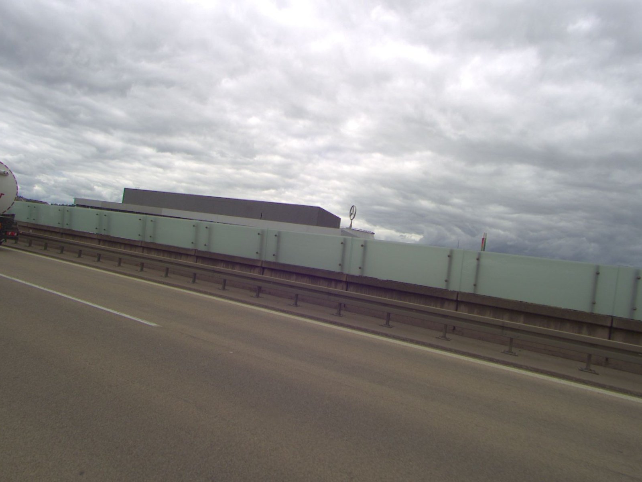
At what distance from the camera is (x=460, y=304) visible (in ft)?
31.9

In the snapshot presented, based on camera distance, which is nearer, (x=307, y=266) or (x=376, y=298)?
(x=376, y=298)

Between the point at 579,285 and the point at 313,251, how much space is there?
6.60 m

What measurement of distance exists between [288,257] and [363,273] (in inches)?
101

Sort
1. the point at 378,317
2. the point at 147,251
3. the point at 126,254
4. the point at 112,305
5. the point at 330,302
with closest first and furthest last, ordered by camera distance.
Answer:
the point at 112,305
the point at 378,317
the point at 330,302
the point at 126,254
the point at 147,251

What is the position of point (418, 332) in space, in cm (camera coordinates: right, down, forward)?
(228, 207, 937)

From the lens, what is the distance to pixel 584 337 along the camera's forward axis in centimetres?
739

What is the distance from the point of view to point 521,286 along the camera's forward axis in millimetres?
9167

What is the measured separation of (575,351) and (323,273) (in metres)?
6.24

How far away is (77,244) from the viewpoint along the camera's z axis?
1545cm

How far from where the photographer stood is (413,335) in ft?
29.2

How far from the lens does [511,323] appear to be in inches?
313

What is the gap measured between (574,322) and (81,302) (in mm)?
10143

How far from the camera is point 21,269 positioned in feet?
35.6

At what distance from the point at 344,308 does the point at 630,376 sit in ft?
20.7

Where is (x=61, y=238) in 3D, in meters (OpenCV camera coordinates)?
(-12.38, -0.11, 18.42)

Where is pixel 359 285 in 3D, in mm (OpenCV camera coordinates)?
(1063, 1202, 11051)

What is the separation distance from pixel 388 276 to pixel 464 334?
2333 millimetres

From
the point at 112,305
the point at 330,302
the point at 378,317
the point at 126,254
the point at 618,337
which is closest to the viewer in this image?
the point at 112,305

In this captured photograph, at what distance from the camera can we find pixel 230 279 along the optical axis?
1157 cm

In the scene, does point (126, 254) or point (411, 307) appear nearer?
point (411, 307)

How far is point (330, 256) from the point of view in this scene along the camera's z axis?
11.6 metres
